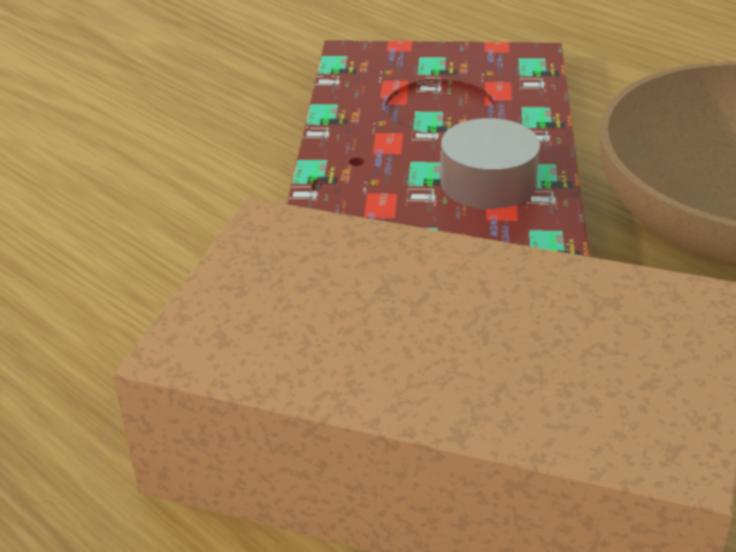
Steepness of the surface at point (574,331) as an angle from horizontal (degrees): 0
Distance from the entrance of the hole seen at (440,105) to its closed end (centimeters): 0.3
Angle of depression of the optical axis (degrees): 38
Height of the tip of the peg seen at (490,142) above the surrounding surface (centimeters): 2.0
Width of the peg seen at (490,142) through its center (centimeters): 4.2
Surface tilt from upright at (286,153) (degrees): 90
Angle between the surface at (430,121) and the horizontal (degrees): 0
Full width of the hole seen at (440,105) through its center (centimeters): 5.4
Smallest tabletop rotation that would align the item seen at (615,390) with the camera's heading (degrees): 70
